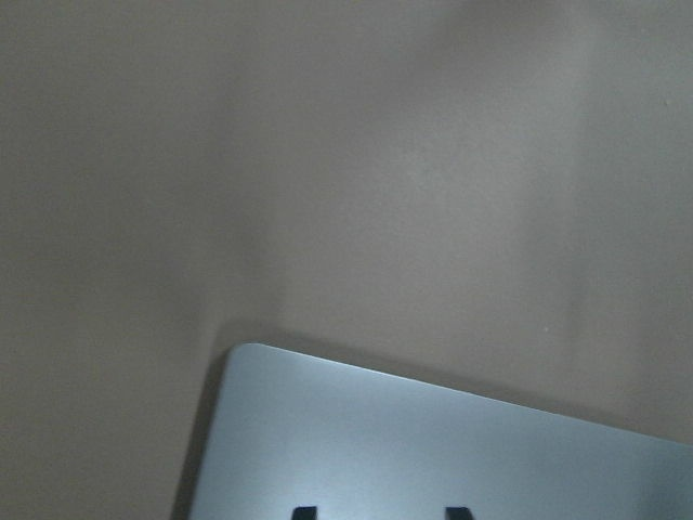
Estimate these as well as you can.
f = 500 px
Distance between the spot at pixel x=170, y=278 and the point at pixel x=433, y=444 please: ~15.0 cm
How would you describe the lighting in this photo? Dim and soft
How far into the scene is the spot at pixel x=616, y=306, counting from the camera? Around 30.7 cm.
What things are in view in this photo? A smooth grey-blue panel with a rounded corner, a plain brownish-grey surface, and two small dark tips at the bottom edge.
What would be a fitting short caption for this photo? Rounded corner of a smooth panel
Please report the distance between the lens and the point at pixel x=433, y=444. I'd say 25.1 cm.
